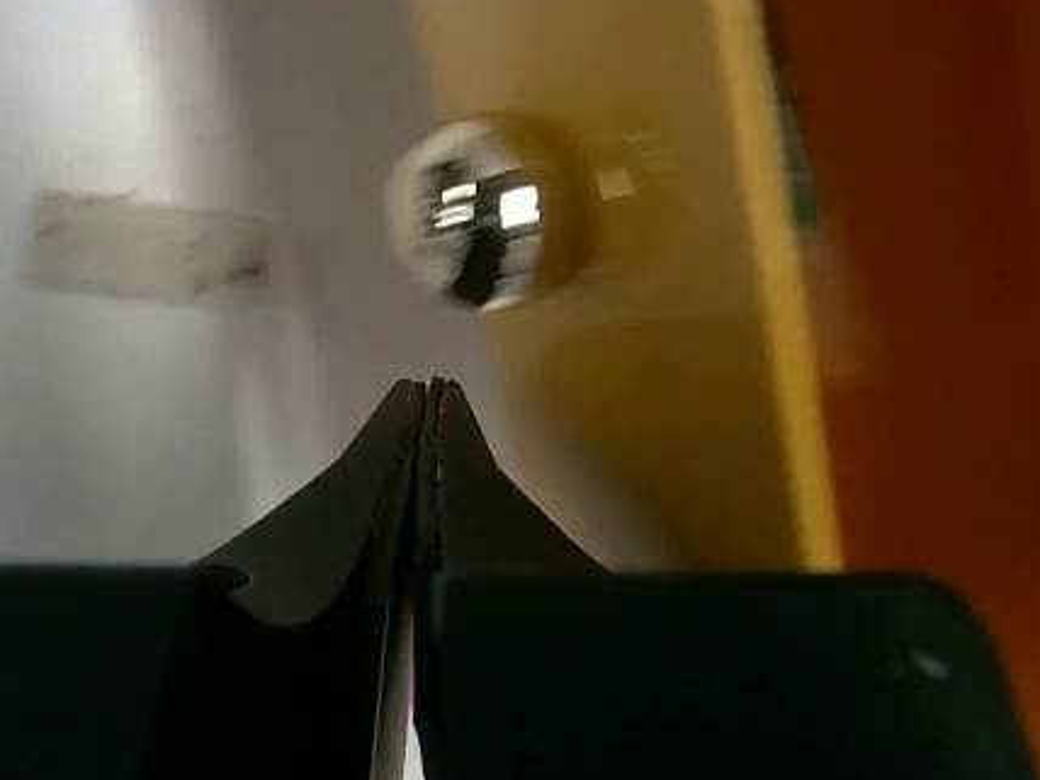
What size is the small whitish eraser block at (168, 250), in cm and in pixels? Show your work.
Real size ~ 5.5 cm
Edges: (26, 235), (268, 262)
Apparent size = sqrt((268 - 26)**2 + (262 - 235)**2) = 244 px
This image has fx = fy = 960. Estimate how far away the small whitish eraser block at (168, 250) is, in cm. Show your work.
Depth = focal length * real size / apparent size = 960 * 5.5 / 244 = 21.6 cm
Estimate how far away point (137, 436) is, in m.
0.23
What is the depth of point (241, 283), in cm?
22.7
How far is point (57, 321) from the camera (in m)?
0.22
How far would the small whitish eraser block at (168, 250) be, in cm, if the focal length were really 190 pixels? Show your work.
Depth = focal length * real size / apparent size = 190 * 5.5 / 244 = 4.3 cm
